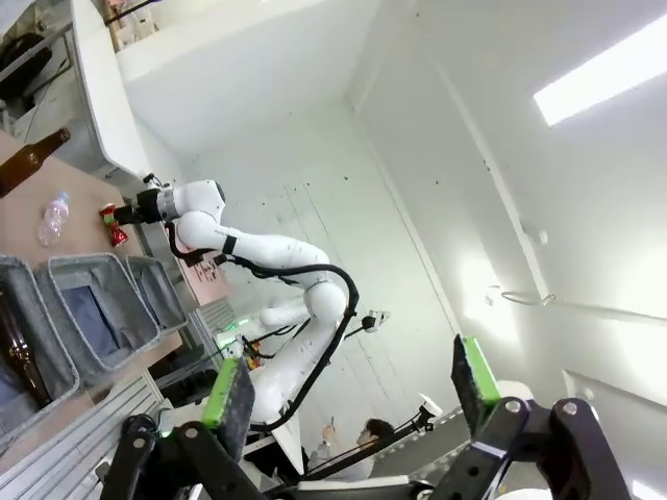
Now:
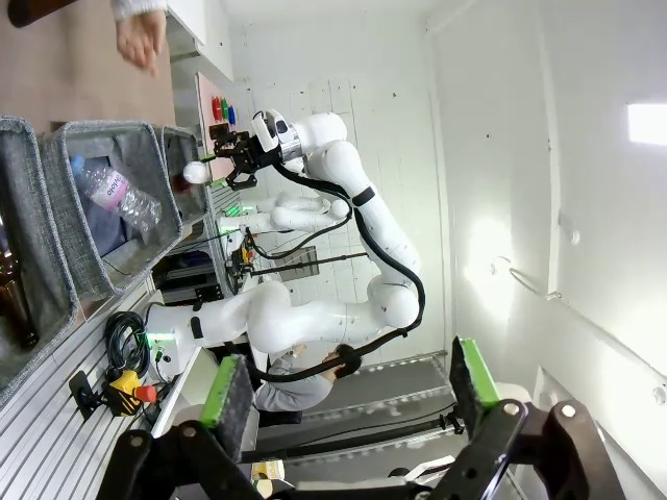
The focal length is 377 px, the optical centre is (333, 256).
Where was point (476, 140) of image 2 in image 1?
[429, 190]
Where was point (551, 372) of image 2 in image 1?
[576, 370]
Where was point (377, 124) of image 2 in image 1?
[339, 210]
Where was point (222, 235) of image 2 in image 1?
[222, 349]
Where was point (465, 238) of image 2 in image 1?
[455, 283]
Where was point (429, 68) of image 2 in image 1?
[368, 141]
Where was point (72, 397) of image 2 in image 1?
[99, 482]
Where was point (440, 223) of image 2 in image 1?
[429, 279]
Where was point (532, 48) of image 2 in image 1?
[439, 86]
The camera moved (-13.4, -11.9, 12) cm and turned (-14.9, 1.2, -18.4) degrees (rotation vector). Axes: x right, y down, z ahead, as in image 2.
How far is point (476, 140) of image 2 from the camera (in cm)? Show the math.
In image 1: (429, 190)
Lens distortion: too large to triangulate
Estimated depth: about 273.6 cm
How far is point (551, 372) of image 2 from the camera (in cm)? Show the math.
In image 1: (576, 370)
Lens distortion: too large to triangulate
Estimated depth: about 217.8 cm
